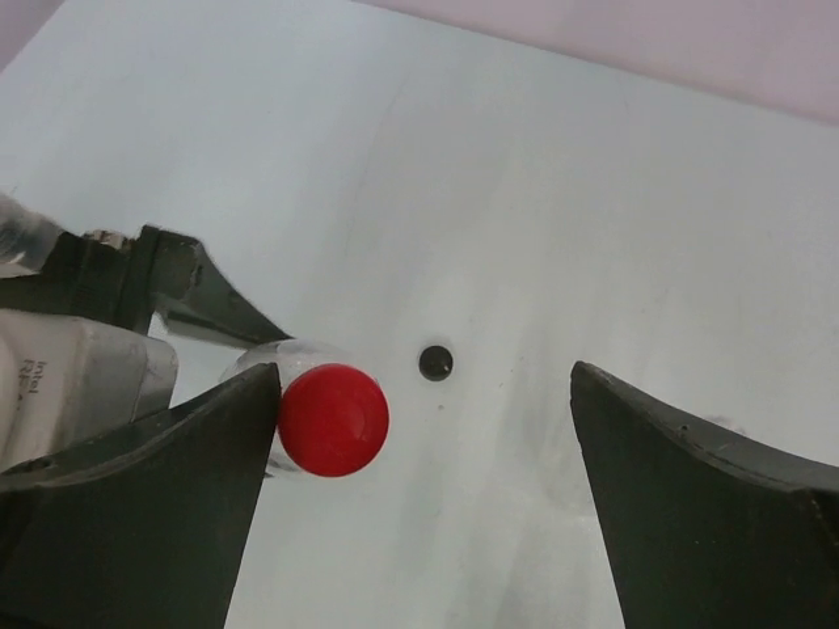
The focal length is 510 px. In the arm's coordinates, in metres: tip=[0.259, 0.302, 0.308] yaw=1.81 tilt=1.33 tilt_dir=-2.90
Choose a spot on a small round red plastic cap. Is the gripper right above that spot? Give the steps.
Small round red plastic cap: at (333, 419)
Where the gripper would land: (426, 491)
Gap right in the picture ≈ -0.022 m
Gap up in the picture ≈ -0.015 m, ignoring height (the point only appears above the landing spot because of the viewpoint)
Picture right, in the arm's axes = (cos(yaw), sin(yaw)) = (cos(1.81), sin(1.81)) = (-0.237, 0.972)
Picture up, in the arm's axes = (-sin(yaw), cos(yaw)) = (-0.972, -0.237)
Move = gap right × picture right + gap up × picture up = -0.022 × (-0.237, 0.972) + (-0.015) × (-0.972, -0.237) = (0.020, -0.018) m
New position = tip + move = (0.259, 0.302) + (0.020, -0.018) = (0.279, 0.284) m
Length of the move = √(0.020² + (-0.018)²) = 0.027 m
Lined up (within 0.02 m)? 0.027 ≥ 0.02, so no
